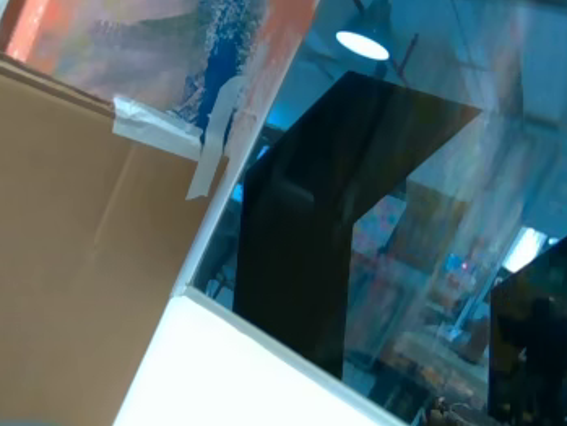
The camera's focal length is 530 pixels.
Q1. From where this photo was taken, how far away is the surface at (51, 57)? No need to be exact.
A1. 50 cm

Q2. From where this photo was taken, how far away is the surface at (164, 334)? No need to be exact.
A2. 87 cm

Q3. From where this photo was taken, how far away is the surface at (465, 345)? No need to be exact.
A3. 72 cm

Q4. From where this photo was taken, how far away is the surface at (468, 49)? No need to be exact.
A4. 77 cm

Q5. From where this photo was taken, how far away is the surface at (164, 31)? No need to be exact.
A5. 62 cm

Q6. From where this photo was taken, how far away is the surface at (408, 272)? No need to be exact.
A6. 76 cm

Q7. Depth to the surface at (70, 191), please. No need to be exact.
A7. 58 cm

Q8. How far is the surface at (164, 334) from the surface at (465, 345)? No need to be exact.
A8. 46 cm

